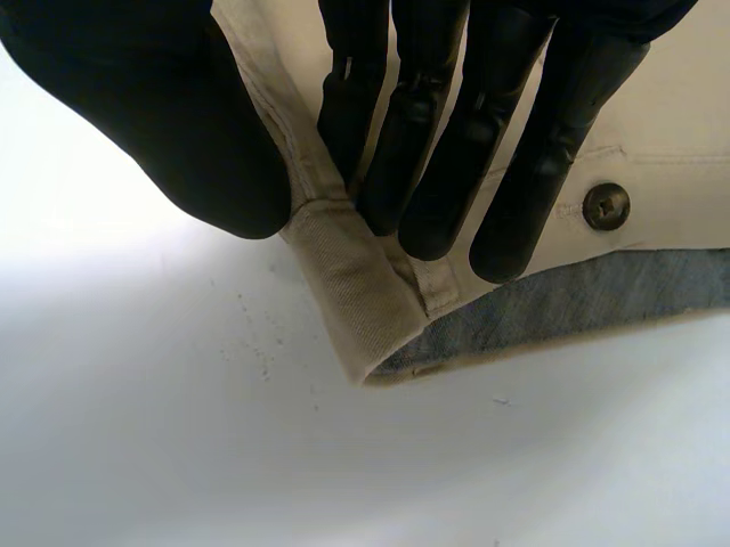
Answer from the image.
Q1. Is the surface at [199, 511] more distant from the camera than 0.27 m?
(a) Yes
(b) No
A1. (b) No

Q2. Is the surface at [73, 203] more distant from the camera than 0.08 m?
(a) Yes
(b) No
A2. (a) Yes

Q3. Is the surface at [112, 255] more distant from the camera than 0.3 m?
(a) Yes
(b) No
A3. (b) No

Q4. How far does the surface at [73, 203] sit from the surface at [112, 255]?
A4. 2.6 cm

